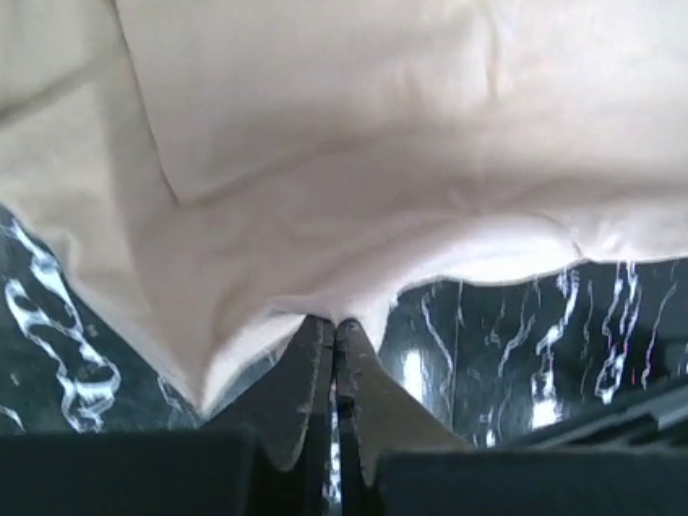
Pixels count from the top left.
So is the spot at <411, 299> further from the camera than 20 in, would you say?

nope

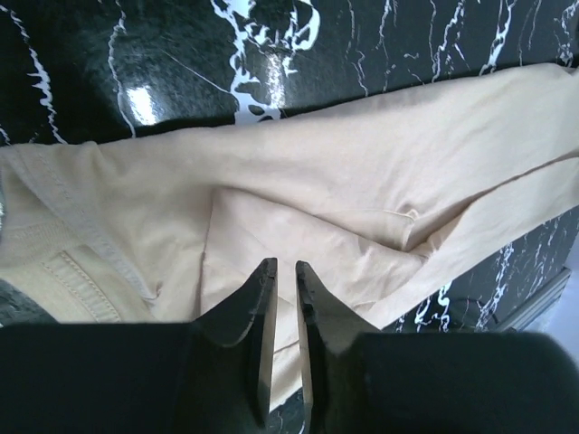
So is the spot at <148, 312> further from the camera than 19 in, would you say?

nope

